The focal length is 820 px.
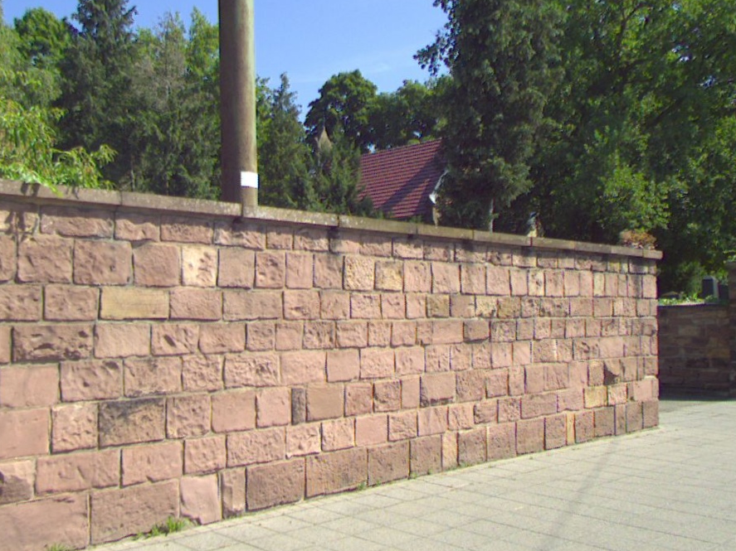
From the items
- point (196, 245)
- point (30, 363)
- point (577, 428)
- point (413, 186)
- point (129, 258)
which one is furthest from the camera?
point (413, 186)

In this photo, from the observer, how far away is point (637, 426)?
9.38 meters

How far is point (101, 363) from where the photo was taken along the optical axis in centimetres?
448

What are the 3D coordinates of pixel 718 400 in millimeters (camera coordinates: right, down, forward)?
(5108, 1804, 13061)

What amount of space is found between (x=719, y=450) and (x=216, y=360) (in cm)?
543

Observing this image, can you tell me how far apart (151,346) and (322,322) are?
4.69ft

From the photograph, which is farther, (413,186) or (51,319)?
(413,186)

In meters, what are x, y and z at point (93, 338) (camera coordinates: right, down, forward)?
(-1.53, 0.34, 4.43)

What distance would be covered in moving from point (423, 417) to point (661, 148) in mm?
27269

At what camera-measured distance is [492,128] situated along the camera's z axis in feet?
60.4

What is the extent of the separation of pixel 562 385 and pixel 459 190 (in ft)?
35.3

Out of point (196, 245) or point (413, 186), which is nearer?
point (196, 245)

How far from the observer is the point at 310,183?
28.6m

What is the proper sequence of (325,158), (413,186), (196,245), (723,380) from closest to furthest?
(196,245), (723,380), (325,158), (413,186)

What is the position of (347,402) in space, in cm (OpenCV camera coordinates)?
(-16, 88, 598)

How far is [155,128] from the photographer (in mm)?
23914

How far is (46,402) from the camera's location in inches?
165

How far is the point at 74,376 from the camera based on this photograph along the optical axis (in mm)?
4342

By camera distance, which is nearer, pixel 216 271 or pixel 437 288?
pixel 216 271

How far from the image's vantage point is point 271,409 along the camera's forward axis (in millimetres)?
5418

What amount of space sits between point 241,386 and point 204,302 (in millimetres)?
602

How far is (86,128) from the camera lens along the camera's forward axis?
83.2 feet

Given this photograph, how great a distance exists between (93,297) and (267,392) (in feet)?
4.69
